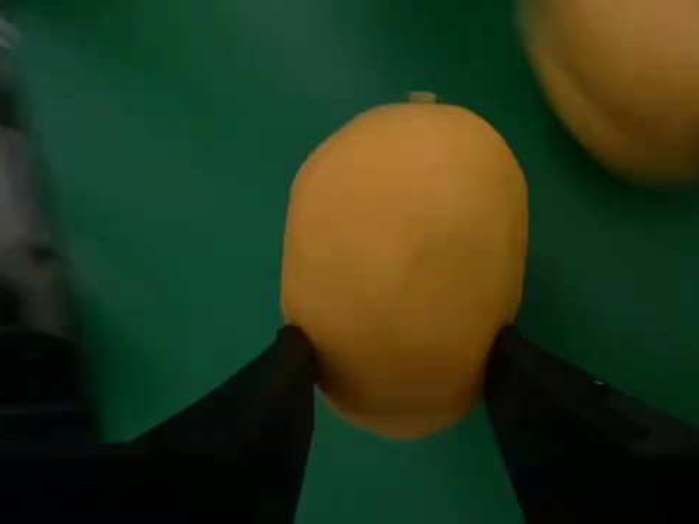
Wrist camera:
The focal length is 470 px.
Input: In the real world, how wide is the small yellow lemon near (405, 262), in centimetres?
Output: 5.3 centimetres.
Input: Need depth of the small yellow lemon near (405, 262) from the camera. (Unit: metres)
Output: 0.090 metres.
